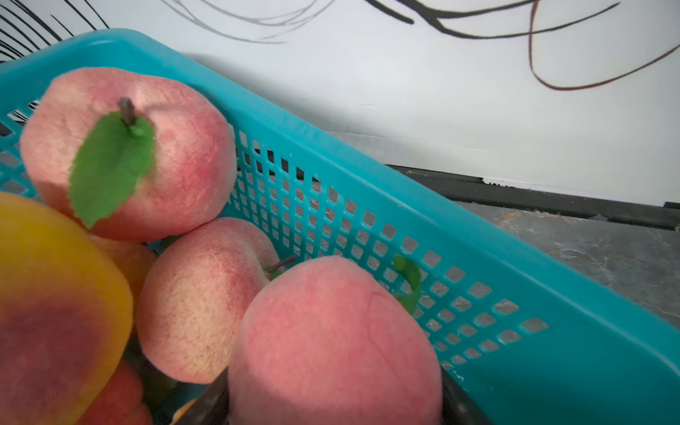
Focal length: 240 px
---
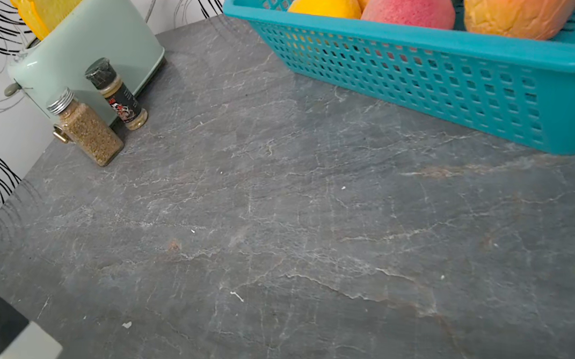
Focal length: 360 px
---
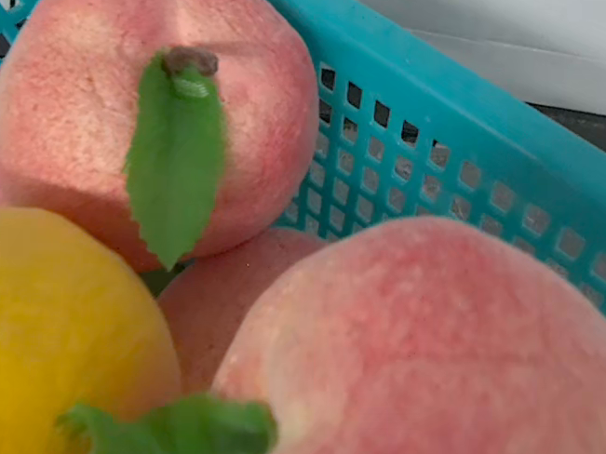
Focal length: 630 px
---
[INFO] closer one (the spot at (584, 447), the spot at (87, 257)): The spot at (584, 447).
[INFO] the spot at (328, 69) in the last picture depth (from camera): 0.190 meters.
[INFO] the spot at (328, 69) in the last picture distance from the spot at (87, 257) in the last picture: 0.091 meters.
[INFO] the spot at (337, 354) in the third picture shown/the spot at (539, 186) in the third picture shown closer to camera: The spot at (337, 354) in the third picture shown.
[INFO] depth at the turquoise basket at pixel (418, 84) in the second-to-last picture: 0.297 meters.
